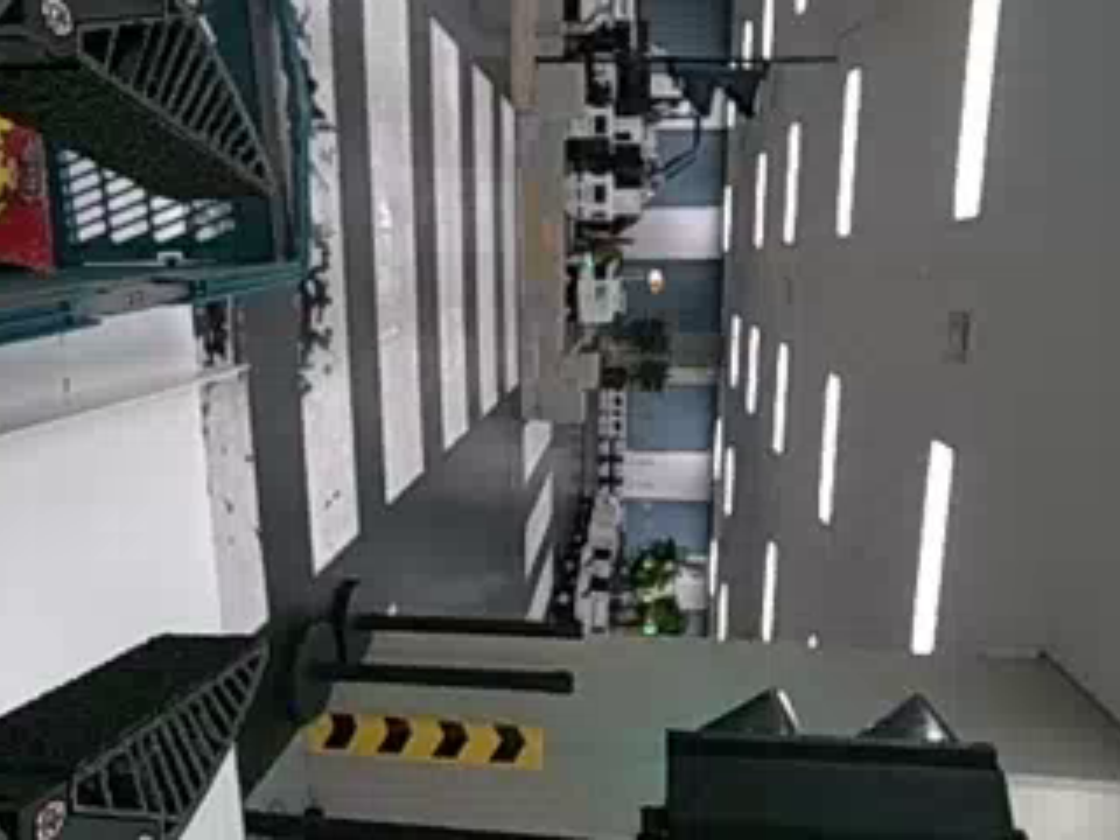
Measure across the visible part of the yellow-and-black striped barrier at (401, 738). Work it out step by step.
Actual size ≈ 77.9 cm
Edges: (306, 730), (539, 750)
Size in the image = √((539 - 306)² + (750 - 730)²) = 234 px
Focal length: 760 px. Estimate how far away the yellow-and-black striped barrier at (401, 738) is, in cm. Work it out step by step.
Distance from the camera = focal length × actual size / size in the image = 760 × 77.9 / 234 = 253.0 cm
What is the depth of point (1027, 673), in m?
2.803
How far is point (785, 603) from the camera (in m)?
7.765
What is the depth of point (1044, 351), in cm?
302.7
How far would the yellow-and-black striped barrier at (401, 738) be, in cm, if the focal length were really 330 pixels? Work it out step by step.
Distance from the camera = focal length × actual size / size in the image = 330 × 77.9 / 234 = 109.9 cm
